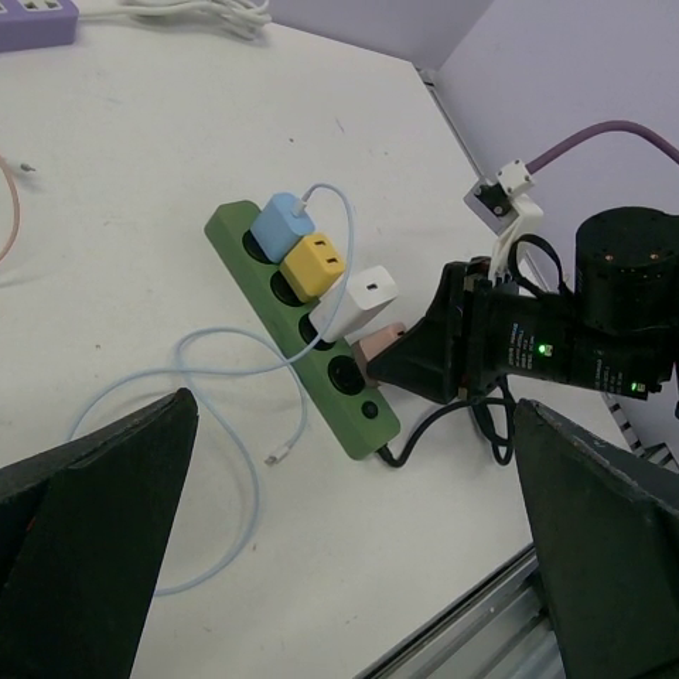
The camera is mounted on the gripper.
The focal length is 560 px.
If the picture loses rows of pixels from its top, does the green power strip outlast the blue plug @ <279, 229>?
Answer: yes
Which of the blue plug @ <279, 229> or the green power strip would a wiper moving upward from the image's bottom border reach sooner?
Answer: the green power strip
